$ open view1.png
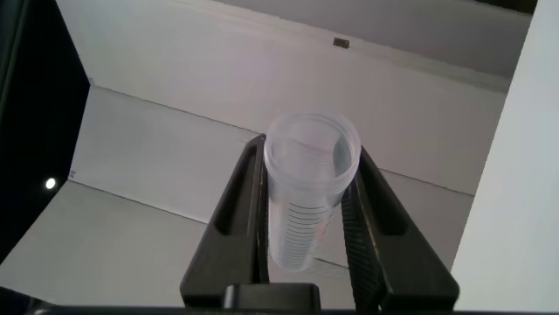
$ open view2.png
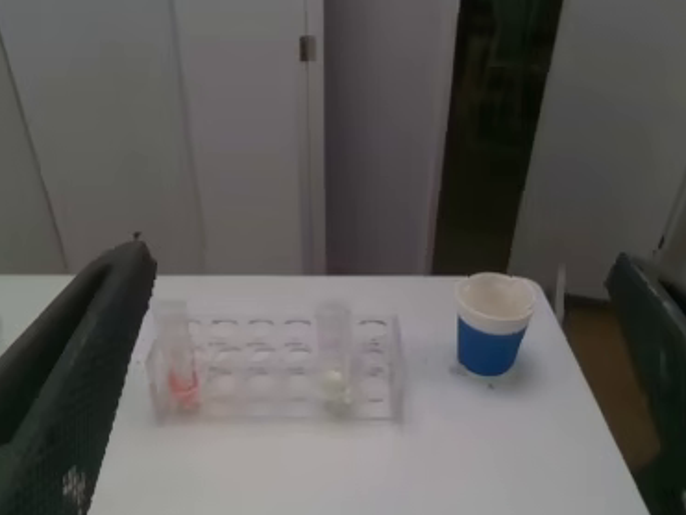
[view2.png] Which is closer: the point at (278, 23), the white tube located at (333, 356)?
white tube located at (333, 356)

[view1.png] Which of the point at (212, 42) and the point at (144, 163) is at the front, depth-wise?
point at (212, 42)

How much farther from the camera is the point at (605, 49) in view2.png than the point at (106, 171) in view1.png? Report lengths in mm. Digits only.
314

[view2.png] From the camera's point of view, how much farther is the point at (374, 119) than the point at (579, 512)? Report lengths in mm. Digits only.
817

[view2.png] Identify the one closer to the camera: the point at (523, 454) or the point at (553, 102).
point at (523, 454)

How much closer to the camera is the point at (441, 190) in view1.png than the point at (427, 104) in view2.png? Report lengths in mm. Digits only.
236

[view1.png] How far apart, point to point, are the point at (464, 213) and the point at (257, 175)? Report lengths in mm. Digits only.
1160

